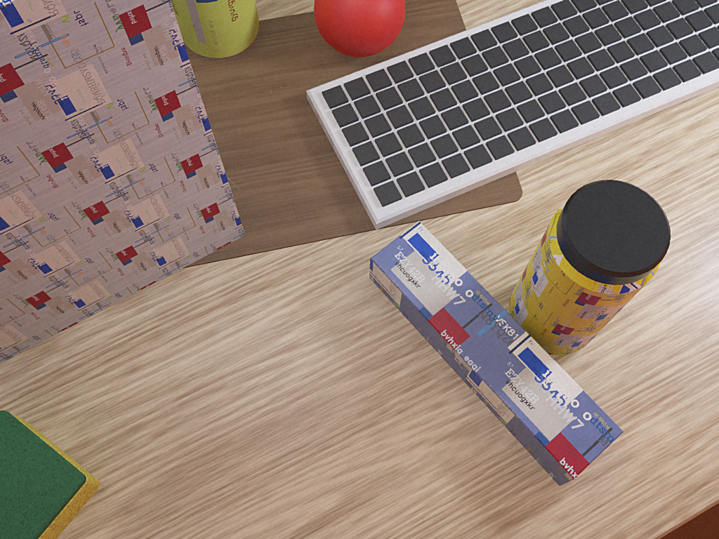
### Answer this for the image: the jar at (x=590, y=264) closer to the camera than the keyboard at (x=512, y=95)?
yes

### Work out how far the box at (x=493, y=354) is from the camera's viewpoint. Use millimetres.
roughly 482 mm

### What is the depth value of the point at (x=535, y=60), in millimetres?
roughly 600 mm

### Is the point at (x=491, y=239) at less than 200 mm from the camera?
no

